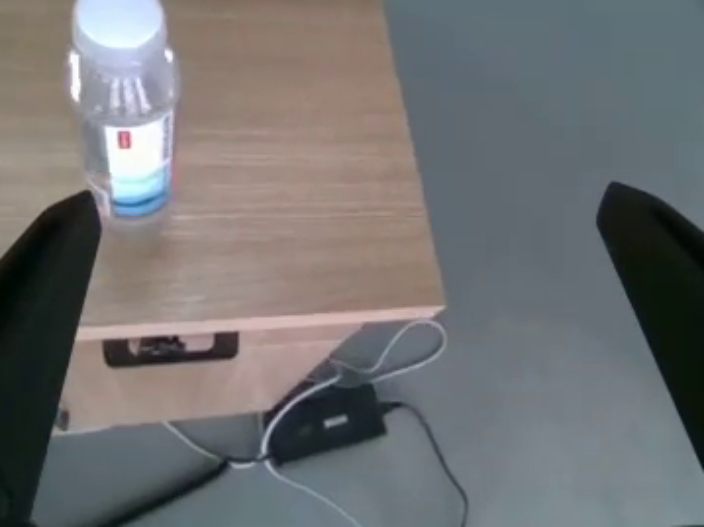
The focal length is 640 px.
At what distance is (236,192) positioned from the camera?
46.7 cm

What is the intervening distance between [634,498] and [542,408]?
0.800ft

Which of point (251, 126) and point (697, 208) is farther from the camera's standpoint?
point (697, 208)

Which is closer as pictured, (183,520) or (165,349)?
(165,349)

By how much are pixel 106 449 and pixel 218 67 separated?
0.828 meters

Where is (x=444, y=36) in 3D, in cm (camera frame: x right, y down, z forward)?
(23.6, -59.1, 165.6)

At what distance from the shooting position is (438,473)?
124.0 centimetres

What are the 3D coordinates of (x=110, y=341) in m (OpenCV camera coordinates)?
(-0.181, 0.059, 0.465)

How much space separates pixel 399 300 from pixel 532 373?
976 millimetres

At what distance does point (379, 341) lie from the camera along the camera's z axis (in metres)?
1.293

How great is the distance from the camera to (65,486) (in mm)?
1054

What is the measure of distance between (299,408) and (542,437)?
0.500 m

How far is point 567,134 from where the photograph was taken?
1.644m

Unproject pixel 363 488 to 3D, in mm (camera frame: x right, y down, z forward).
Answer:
(19, 416, 1195)

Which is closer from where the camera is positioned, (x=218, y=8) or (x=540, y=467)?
(x=218, y=8)

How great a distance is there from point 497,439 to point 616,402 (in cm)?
29.3

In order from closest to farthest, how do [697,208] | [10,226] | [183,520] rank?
[10,226]
[183,520]
[697,208]

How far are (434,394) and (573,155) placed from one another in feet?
2.404

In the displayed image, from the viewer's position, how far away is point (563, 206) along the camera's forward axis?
1.556m

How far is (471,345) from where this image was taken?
1.350m

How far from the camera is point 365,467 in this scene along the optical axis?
1207mm

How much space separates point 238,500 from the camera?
3.697 feet

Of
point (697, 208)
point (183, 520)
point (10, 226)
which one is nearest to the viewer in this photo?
point (10, 226)
